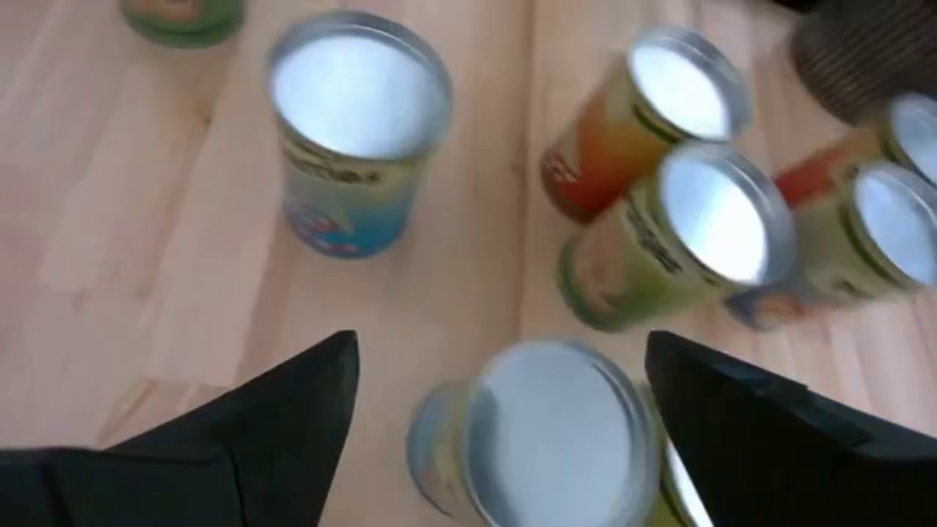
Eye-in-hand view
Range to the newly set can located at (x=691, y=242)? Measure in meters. approx. 0.194 meters
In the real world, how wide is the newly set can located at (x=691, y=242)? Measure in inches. approx. 2.4 inches
